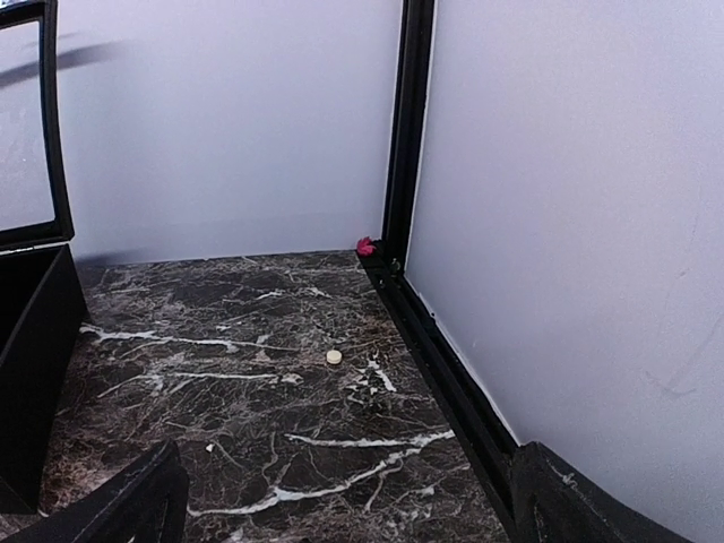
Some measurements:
Work out how far the surface at (252, 320) is from the surface at (154, 40).
Options: 34.0 centimeters | 53.8 centimeters | 85.1 centimeters
=> 34.0 centimeters
In this picture, how far from the camera is the surface at (130, 404)?
Options: 6.9 centimeters | 16.4 centimeters | 25.2 centimeters | 10.7 centimeters
=> 25.2 centimeters
i need the depth for the surface at (252, 320)
Options: 36.0 centimeters | 77.1 centimeters
=> 36.0 centimeters
Which has the larger depth value, the surface at (154, 40) or the surface at (53, 489)?
Options: the surface at (154, 40) | the surface at (53, 489)
=> the surface at (154, 40)
Quick one: depth of the surface at (359, 352)?
Options: 22.1 centimeters | 74.7 centimeters | 49.8 centimeters | 33.1 centimeters
=> 33.1 centimeters
